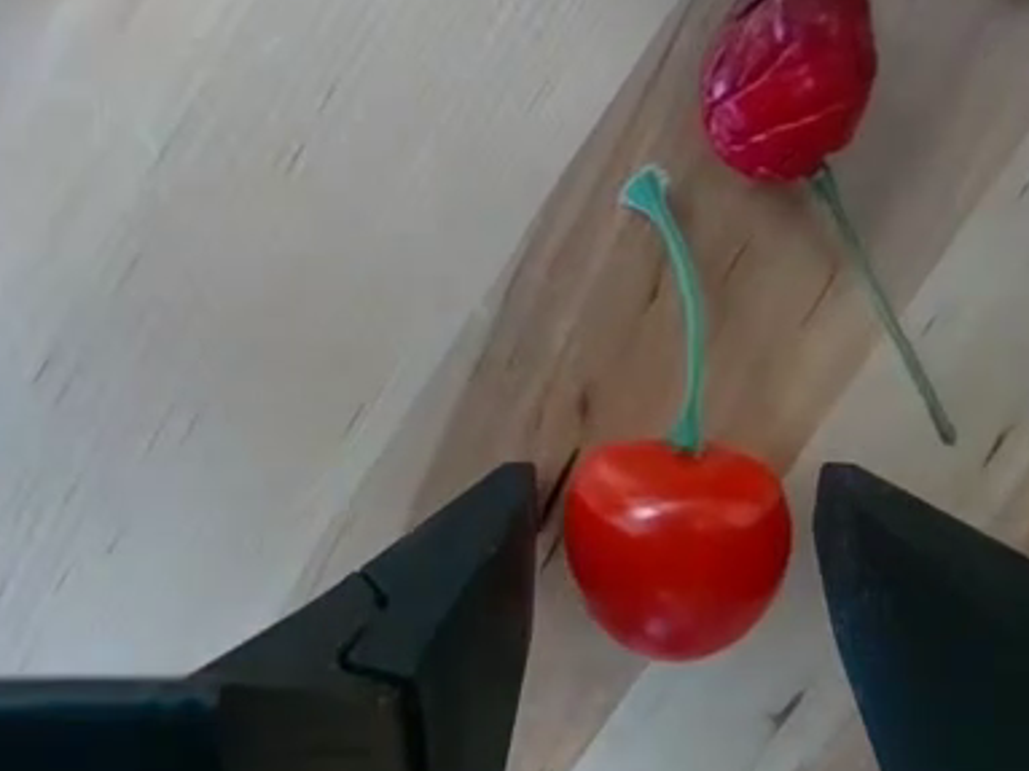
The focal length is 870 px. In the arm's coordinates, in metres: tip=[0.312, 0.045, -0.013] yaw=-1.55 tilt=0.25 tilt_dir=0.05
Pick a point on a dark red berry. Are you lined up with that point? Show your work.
Dark red berry: pixel (791, 65)
Spot straight below the gripper: (694, 510)
Error right in the picture ≈ 0.008 m
Error up in the picture ≈ 0.050 m
Picture right, in the arm's axes = (cos(yaw), sin(yaw)) = (cos(-1.55), sin(-1.55)) = (0.021, -1.000)
Picture up, in the arm's axes = (-sin(yaw), cos(yaw)) = (1.000, 0.021)
Move = error right × picture right + error up × picture up = 0.008 × (0.021, -1.000) + 0.050 × (1.000, 0.021) = (0.050, -0.007) m
Target = tip + move = (0.312, 0.045) + (0.050, -0.007) = (0.362, 0.038) m
Distance to move = √(0.050² + (-0.007)²) = 0.050 m
Lined up (within 0.02 m)? 0.050 ≥ 0.02, so no
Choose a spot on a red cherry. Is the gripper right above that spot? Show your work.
Red cherry: pixel (678, 546)
Spot straight below the gripper: (694, 510)
Error right in the picture ≈ -0.003 m
Error up in the picture ≈ -0.001 m
Picture right, in the arm's axes = (cos(yaw), sin(yaw)) = (cos(-1.55), sin(-1.55)) = (0.021, -1.000)
Picture up, in the arm's axes = (-sin(yaw), cos(yaw)) = (1.000, 0.021)
Move = error right × picture right + error up × picture up = -0.003 × (0.021, -1.000) + (-0.001) × (1.000, 0.021) = (-0.001, 0.003) m
Target = tip + move = (0.312, 0.045) + (-0.001, 0.003) = (0.311, 0.048) m
Distance to move = √((-0.001)² + 0.003²) = 0.003 m
Lined up (within 0.02 m)? 0.003 < 0.02, so yes
